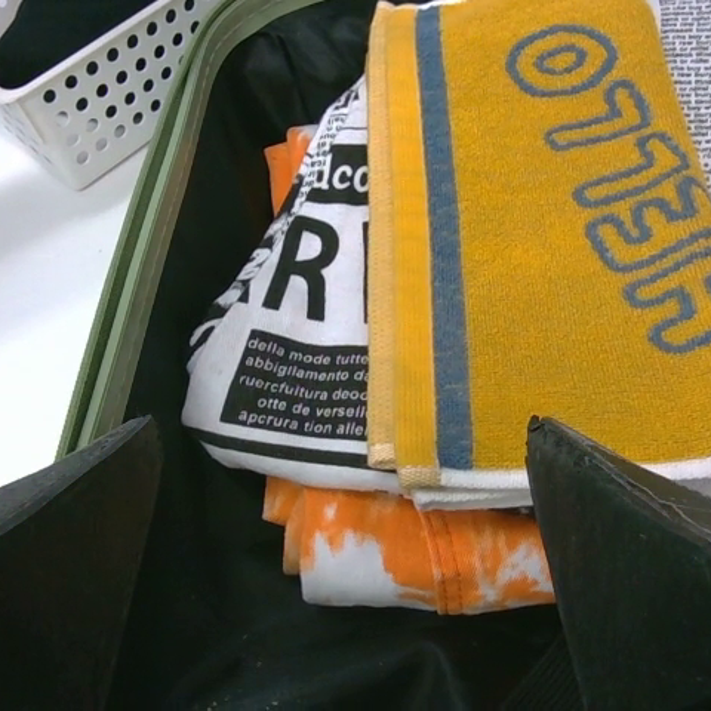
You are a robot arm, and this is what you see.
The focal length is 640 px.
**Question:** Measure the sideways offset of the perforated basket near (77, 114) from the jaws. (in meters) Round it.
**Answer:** Just about 0.16 meters left.

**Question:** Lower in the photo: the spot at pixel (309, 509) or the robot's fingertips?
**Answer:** The spot at pixel (309, 509) is lower in the photo.

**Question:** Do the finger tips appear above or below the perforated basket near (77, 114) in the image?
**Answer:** In the image, the finger tips are below the perforated basket near (77, 114).

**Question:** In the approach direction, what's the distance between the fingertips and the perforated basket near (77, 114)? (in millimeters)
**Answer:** 261 millimeters ahead.

